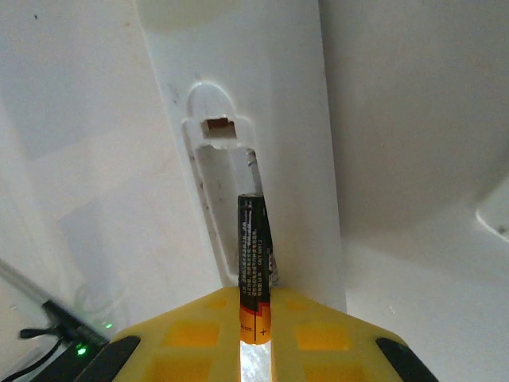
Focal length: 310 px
* **the battery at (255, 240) in-plane TCP correction:** left 0.0 inches; up 0.8 inches
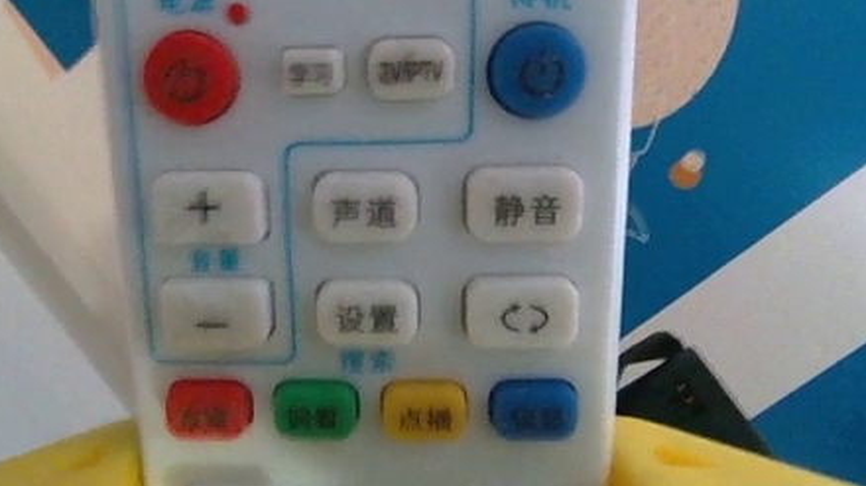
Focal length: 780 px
* **the white remote control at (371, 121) in-plane TCP correction:** left 0.0 inches; up 1.8 inches
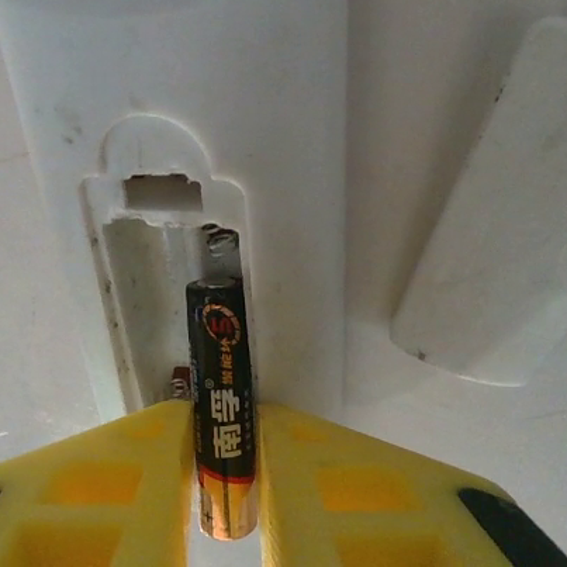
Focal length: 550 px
* **the battery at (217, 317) in-plane TCP correction:** left 0.1 inches; up 0.8 inches
